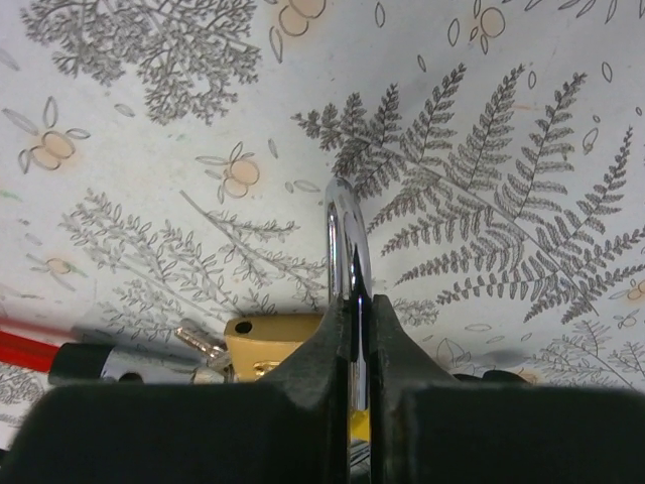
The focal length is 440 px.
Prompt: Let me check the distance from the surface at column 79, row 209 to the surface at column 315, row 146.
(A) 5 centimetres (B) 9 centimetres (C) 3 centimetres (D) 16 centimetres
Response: B

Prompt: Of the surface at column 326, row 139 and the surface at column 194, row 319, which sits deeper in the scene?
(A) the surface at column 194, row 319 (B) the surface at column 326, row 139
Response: A

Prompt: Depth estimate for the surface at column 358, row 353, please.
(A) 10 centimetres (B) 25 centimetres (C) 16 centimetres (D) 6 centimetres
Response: A

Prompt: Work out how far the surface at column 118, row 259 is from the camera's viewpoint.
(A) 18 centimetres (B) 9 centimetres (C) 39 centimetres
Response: A

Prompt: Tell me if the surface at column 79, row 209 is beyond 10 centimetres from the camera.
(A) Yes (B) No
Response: A

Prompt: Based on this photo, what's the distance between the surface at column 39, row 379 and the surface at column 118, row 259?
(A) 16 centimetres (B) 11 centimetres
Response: B

